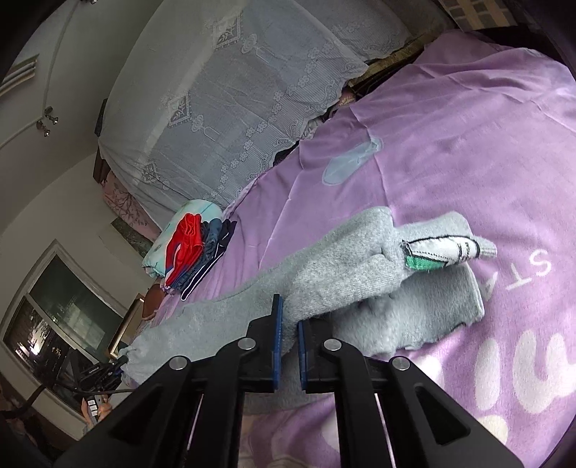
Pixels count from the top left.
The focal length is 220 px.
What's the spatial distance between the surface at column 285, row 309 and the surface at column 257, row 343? 3.6 centimeters
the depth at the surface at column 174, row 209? 122.7 centimeters
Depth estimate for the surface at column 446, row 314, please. 11.2 centimeters
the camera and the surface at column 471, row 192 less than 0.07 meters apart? no
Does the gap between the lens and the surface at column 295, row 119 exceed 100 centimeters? no
